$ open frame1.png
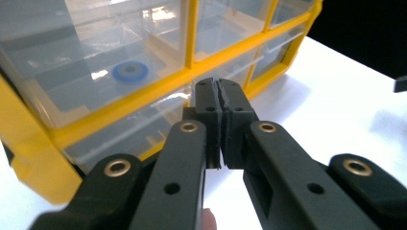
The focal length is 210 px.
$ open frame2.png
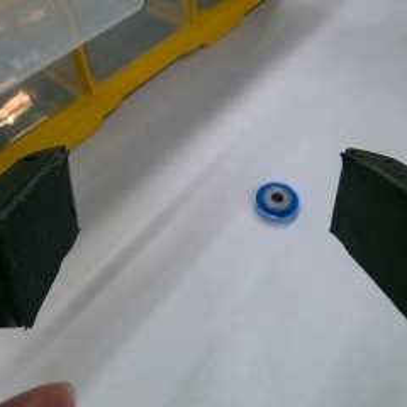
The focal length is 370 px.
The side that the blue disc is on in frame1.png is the left.
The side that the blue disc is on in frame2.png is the right.
